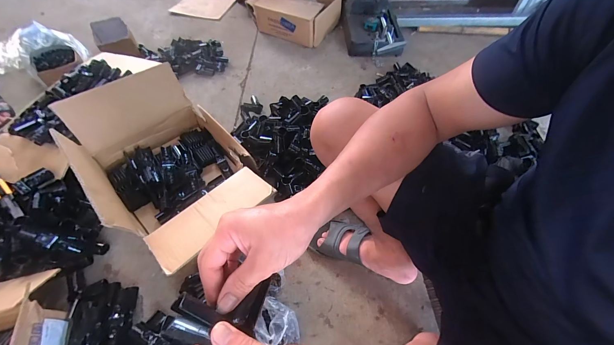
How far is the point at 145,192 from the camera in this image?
2.440 ft

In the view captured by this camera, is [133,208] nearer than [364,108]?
No

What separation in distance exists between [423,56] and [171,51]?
3.933ft

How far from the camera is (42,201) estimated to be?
0.721 m

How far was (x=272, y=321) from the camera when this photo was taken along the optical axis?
604 millimetres

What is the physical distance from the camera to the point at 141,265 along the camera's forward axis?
2.360 feet

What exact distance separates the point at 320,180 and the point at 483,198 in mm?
303

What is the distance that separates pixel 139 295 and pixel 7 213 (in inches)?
16.00

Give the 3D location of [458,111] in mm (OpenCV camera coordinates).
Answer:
(182, -74, 321)

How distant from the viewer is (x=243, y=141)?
88.9 centimetres

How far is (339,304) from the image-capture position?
2.176 ft

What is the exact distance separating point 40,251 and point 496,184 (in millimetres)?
1013

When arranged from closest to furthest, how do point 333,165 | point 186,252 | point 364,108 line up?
point 333,165 → point 364,108 → point 186,252

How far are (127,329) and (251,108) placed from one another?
29.50 inches

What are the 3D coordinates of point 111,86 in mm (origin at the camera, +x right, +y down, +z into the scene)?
(-523, -231, 705)

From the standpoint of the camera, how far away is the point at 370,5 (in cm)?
144.0

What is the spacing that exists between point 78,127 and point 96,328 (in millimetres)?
489

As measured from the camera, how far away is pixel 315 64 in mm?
1201

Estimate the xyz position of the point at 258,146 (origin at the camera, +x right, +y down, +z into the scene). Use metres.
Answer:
(-0.162, -0.085, 0.876)

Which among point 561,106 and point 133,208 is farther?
point 133,208

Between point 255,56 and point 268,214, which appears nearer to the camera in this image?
point 268,214

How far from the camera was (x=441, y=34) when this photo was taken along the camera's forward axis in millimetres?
1435

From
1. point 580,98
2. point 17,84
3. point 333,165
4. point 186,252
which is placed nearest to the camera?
point 580,98
